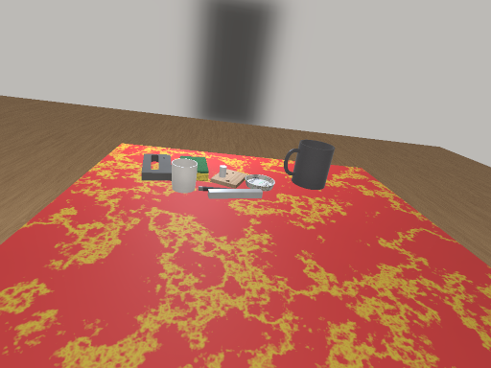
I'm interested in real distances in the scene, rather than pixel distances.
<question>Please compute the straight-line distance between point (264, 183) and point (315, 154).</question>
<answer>14.3 cm.</answer>
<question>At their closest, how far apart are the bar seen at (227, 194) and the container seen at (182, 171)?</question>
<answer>3.4 cm.</answer>
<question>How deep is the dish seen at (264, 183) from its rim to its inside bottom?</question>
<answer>1.1 cm.</answer>
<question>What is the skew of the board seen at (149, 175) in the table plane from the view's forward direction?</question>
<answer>19 deg.</answer>
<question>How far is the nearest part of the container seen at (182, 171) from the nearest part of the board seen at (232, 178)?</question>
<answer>4.9 cm.</answer>
